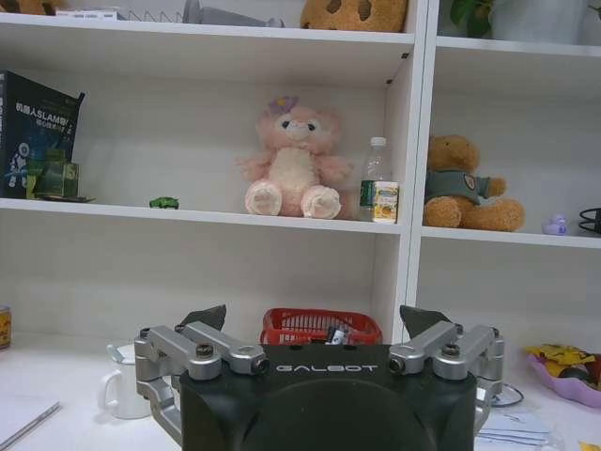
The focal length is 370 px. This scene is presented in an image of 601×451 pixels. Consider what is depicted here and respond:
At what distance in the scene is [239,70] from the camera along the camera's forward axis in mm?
836

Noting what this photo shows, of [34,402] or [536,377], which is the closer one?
[34,402]

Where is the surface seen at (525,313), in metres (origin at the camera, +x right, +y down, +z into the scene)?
(0.574, 0.213, 0.913)

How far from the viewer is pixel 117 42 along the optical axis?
0.73 metres

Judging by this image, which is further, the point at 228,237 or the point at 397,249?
the point at 228,237

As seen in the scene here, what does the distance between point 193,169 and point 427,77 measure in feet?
1.88

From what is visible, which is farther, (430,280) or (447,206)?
(430,280)

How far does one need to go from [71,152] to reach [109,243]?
0.821ft

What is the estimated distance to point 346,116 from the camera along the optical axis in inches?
35.62

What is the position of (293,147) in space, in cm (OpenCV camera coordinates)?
(-0.6, -17.3, 79.4)

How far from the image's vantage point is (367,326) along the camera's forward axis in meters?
0.88

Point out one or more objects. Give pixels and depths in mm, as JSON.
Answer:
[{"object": "ruler", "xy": [30, 425], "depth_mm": 558}]

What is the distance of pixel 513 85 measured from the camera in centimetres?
80.9

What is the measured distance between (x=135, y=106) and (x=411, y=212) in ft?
2.37

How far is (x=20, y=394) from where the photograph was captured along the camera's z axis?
65.4cm

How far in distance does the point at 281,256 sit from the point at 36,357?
0.59 metres

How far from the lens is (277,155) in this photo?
80.4 cm

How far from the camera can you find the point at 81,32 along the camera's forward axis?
2.273 feet
